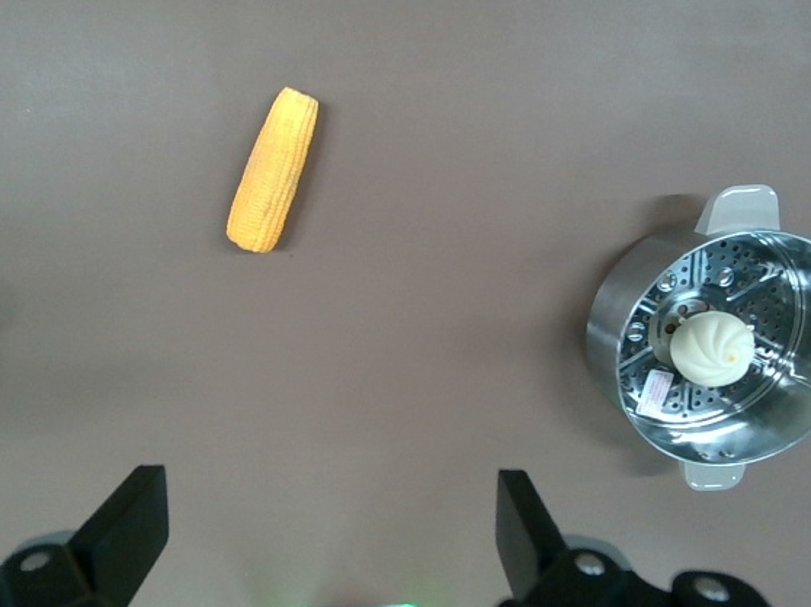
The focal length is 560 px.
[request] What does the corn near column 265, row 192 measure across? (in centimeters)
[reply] 4.8 cm
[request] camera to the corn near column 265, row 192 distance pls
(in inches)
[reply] 20.4 in
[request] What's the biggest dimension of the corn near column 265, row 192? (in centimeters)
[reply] 15.2 cm
